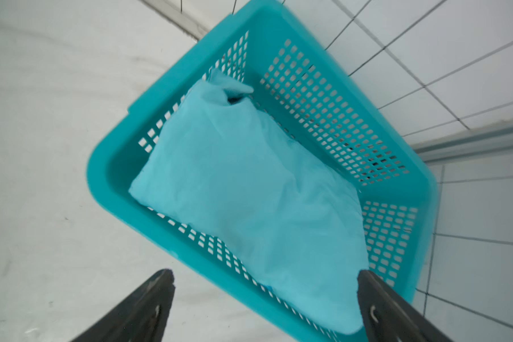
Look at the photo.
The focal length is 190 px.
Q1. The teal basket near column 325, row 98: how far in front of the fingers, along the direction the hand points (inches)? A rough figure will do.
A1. 8

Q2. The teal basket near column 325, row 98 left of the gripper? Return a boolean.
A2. False

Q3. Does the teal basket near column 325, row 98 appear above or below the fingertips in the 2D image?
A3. Above

